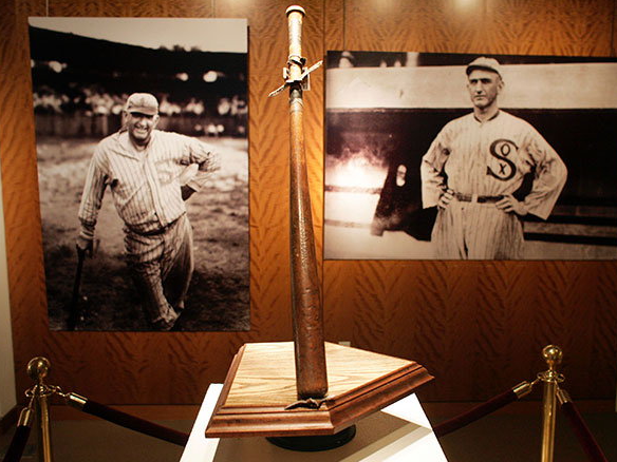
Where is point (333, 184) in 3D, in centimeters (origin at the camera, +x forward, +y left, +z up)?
(270, -17, 32)

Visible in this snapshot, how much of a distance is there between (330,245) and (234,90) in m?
1.24

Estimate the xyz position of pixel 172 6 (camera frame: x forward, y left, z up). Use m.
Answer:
(2.59, 0.89, 1.48)

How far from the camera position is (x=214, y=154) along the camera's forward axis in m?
2.66

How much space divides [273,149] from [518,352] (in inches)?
90.2

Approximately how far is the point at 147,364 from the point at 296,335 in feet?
6.86

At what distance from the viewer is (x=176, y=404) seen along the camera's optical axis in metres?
2.83

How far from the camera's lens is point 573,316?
2.82 m

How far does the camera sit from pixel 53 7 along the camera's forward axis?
8.46 ft

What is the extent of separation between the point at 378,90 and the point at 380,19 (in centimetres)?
47

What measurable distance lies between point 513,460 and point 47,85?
3832mm

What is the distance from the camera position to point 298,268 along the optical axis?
1.15m

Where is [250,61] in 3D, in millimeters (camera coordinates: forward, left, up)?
(2639, 386, 1140)

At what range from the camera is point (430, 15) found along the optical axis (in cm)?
262

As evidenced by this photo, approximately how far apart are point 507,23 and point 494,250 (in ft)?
5.07

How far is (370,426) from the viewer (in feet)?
4.74

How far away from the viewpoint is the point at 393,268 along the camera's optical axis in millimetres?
2760

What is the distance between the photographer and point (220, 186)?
8.82 feet
